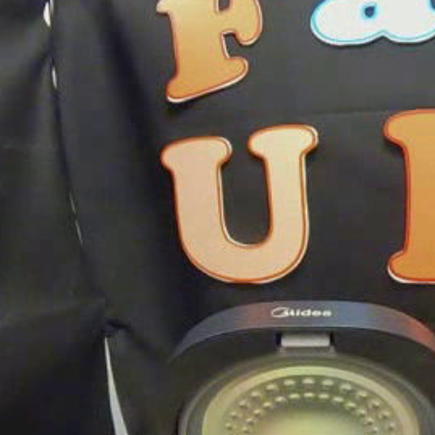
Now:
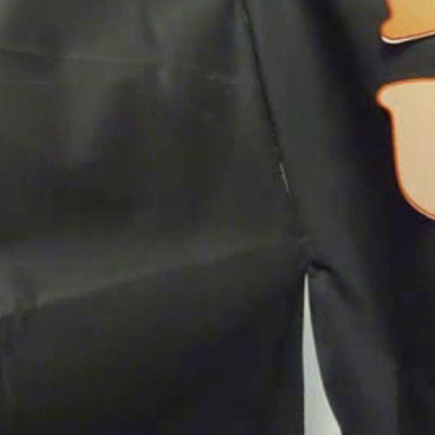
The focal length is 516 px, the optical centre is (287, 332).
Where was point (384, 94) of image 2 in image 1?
[167, 154]
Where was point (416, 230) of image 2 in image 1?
[202, 286]
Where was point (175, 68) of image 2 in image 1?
out of view
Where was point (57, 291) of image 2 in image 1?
out of view
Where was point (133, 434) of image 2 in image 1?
out of view
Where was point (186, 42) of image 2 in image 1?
out of view
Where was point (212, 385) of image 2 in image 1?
out of view
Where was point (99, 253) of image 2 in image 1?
out of view
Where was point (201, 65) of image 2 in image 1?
out of view
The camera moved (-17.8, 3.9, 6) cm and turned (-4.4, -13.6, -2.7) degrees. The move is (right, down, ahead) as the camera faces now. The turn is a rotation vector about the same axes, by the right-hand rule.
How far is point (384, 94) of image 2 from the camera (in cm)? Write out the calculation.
In image 1: (167, 154)
Lens distortion: too large to triangulate
Estimated depth ≈ 89.2 cm
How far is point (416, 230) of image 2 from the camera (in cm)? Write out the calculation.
In image 1: (202, 286)
Lens distortion: too large to triangulate
Estimated depth ≈ 95.6 cm
